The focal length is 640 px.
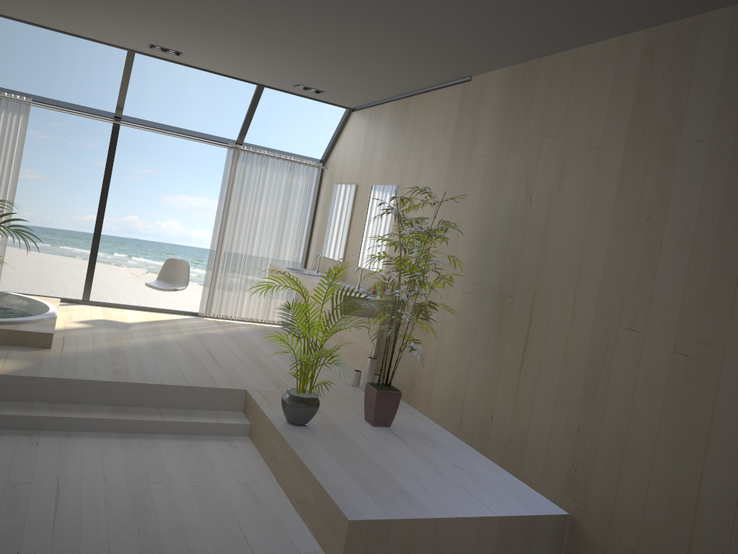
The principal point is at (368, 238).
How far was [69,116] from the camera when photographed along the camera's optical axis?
633 inches

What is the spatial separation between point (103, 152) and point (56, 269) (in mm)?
3209

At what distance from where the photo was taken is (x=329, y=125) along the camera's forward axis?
708 inches

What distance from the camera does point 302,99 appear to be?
58.6 feet

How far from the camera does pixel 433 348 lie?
5102 mm

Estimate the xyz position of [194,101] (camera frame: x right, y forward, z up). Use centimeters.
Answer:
(-470, 1722, 370)

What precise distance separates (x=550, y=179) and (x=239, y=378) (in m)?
2.88

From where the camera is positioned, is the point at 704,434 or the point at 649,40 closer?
the point at 704,434

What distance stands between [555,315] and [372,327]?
2.25 meters

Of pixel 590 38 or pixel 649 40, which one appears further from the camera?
pixel 590 38

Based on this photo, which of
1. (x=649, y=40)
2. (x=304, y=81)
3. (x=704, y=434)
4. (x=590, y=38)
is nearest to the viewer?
(x=704, y=434)

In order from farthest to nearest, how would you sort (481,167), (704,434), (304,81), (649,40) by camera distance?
(304,81) → (481,167) → (649,40) → (704,434)

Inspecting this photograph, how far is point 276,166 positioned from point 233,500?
15.9 feet

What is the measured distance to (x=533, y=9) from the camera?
3.63m

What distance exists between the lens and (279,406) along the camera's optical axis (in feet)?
15.1

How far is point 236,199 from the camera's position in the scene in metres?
7.64

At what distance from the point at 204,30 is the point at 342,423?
132 inches

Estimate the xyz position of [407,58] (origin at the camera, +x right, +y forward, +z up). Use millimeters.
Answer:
(304, 5036, 1424)

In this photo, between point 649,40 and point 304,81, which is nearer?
point 649,40

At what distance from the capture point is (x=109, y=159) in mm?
7112

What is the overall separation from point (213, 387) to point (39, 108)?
537 inches

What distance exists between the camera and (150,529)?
310 cm

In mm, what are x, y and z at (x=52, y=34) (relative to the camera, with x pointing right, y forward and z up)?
(-7769, 15683, 5003)
